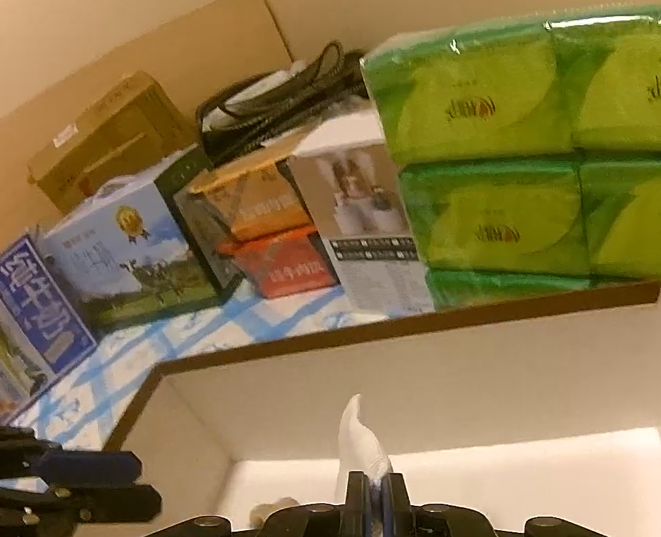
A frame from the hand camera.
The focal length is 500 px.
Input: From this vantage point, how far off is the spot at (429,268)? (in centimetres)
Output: 38.4
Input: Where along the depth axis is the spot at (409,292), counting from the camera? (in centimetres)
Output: 46.8
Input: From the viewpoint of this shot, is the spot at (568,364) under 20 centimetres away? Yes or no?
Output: No
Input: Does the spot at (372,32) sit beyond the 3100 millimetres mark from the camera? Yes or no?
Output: No
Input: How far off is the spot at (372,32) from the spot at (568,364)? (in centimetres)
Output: 121.0
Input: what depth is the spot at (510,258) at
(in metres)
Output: 0.334
